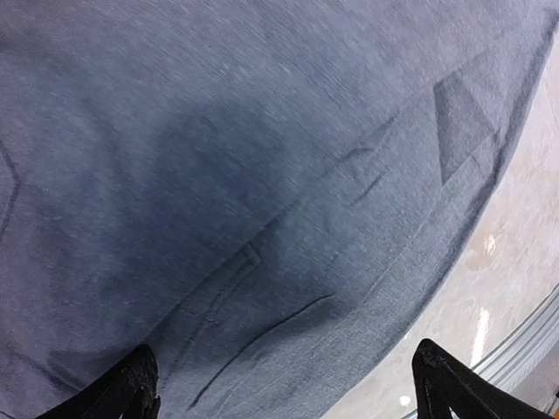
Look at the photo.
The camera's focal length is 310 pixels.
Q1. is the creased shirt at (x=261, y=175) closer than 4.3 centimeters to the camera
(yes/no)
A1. no

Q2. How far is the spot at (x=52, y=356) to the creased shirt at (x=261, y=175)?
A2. 11.3 centimeters

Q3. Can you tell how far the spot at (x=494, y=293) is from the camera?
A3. 16.9 centimeters

